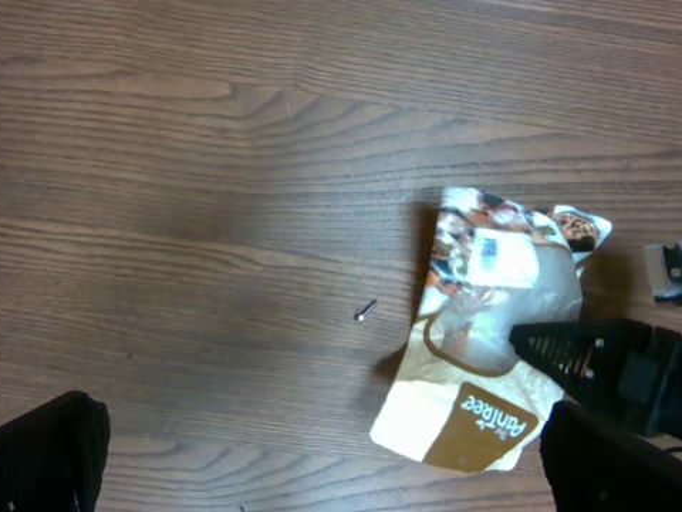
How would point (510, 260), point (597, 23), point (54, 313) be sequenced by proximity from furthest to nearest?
point (597, 23), point (54, 313), point (510, 260)

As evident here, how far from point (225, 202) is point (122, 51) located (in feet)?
0.45

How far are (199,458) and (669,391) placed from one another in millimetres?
331

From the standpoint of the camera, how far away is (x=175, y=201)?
0.35 metres

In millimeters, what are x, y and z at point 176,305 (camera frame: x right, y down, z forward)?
(-129, 39, 358)

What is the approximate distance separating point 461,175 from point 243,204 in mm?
174

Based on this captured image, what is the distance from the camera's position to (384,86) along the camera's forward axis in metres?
0.36

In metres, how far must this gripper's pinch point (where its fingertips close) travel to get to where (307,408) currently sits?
0.29

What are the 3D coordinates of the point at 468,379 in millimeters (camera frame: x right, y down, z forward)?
(92, 89, 338)

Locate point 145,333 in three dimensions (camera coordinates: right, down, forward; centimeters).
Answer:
(-15.4, 6.1, 35.7)

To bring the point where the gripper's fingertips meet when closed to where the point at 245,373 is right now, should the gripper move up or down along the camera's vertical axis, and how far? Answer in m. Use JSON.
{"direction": "down", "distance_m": 0.060}

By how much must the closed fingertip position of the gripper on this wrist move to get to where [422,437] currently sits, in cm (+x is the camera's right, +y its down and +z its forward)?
(6.4, 9.8, 24.2)

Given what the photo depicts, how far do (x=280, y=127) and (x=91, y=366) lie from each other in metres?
0.24

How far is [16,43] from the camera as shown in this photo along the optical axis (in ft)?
1.10

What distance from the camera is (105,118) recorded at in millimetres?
345

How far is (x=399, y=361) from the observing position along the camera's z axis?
37.6cm

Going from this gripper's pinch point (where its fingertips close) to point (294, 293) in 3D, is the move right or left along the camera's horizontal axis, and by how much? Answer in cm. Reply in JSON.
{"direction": "left", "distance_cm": 3.2}

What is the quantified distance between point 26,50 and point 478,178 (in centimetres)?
36.2

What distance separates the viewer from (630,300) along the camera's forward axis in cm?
39.0

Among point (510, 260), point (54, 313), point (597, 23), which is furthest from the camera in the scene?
point (597, 23)

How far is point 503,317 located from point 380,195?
13.0cm

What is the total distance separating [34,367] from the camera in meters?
0.35

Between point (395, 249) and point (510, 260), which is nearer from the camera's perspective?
point (510, 260)

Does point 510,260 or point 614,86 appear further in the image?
point 614,86

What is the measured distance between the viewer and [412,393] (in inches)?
13.10

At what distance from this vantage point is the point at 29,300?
0.35 m

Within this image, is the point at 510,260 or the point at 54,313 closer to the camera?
the point at 510,260
